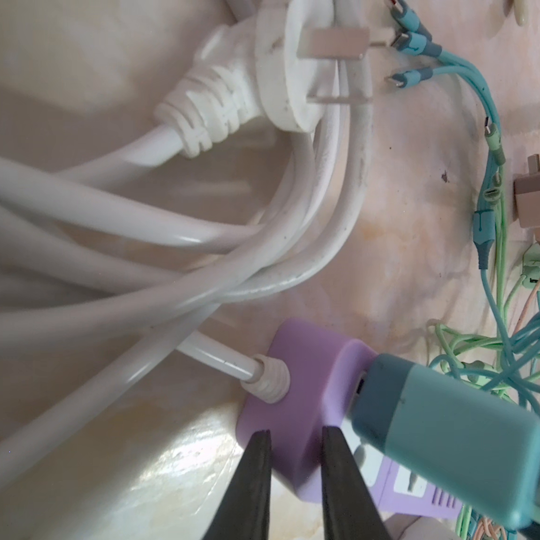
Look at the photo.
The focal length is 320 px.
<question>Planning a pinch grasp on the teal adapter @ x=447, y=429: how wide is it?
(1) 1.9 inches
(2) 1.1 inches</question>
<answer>(2)</answer>
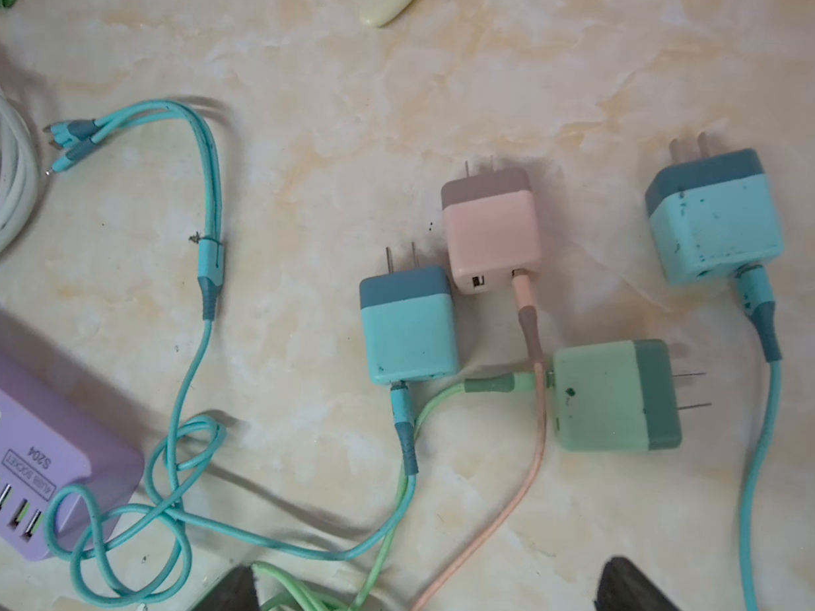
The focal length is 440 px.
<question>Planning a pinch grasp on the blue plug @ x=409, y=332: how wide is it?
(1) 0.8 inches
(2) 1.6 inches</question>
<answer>(2)</answer>
